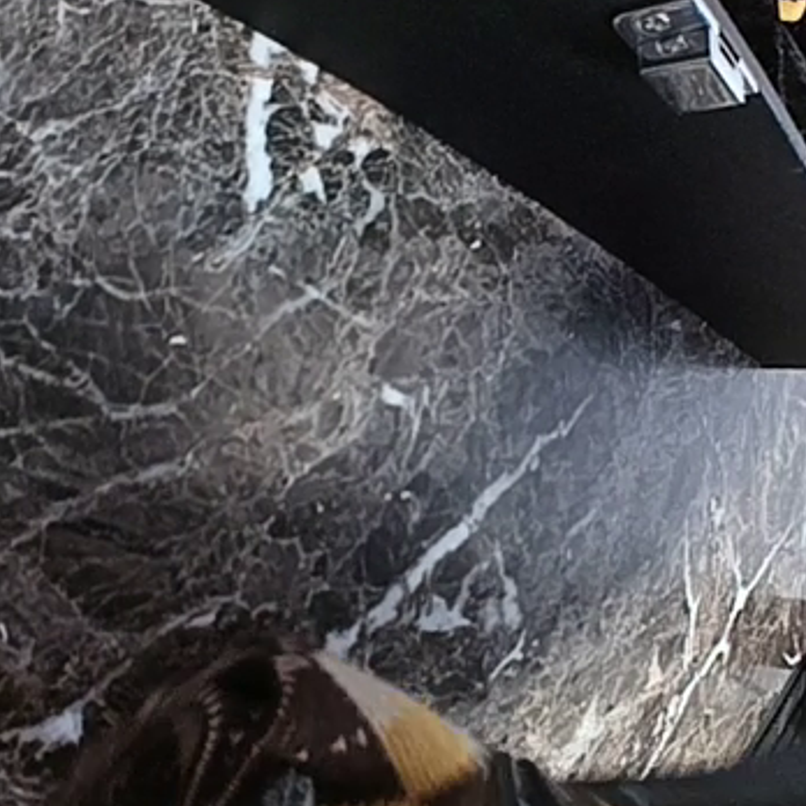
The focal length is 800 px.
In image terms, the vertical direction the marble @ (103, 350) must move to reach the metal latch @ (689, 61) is up.
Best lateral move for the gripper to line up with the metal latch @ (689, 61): right.
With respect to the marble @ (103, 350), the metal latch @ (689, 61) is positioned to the right in the frame.
